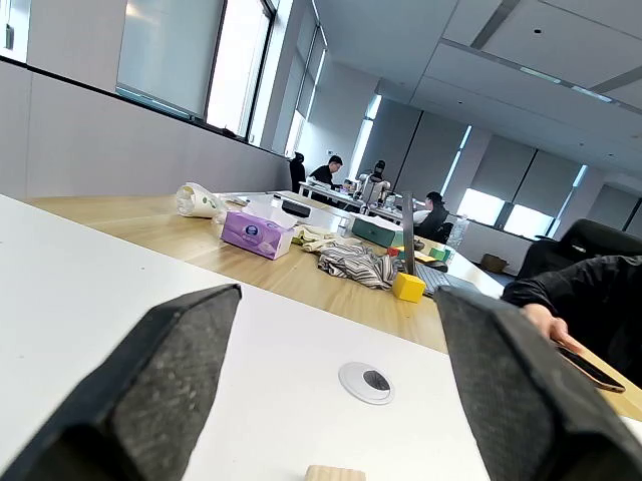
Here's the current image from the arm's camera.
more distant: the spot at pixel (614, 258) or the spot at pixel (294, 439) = spot at pixel (614, 258)
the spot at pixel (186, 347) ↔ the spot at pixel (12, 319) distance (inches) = 11
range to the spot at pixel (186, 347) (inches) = 3
